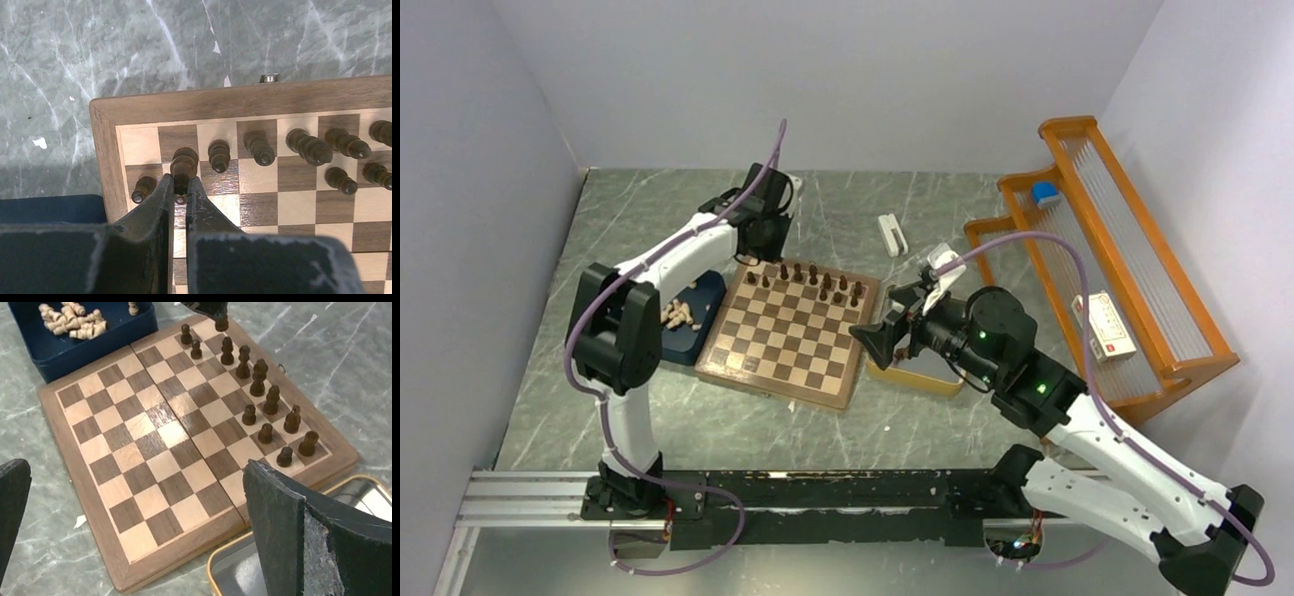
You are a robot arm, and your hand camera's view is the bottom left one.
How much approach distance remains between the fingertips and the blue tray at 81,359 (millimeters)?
About 312 millimeters along the axis.
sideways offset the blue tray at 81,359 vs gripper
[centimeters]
It's 9.1 centimeters to the left.
